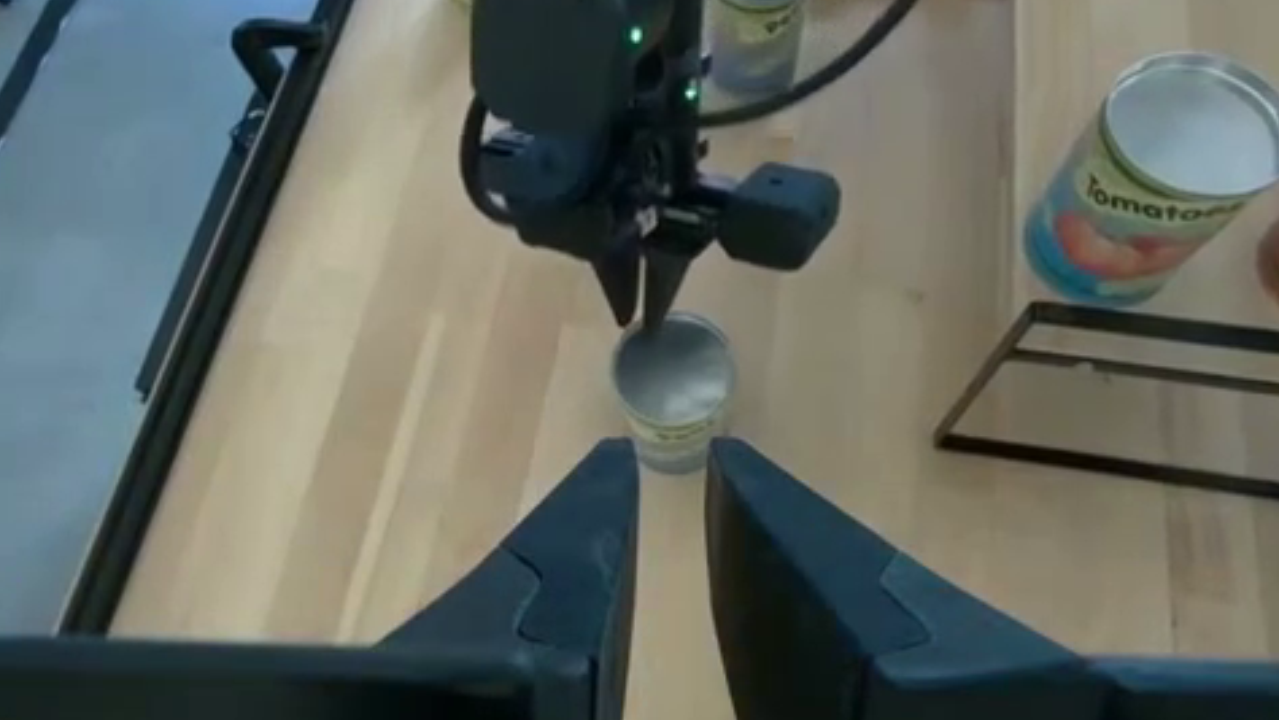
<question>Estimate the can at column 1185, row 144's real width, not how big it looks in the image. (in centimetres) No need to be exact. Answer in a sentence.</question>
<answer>A gripper closing on the can at column 1185, row 144 needs an opening of about 6 centimetres.</answer>
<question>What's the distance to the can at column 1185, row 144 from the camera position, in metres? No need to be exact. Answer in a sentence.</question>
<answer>The can at column 1185, row 144 sits 0.34 metres from the camera.</answer>
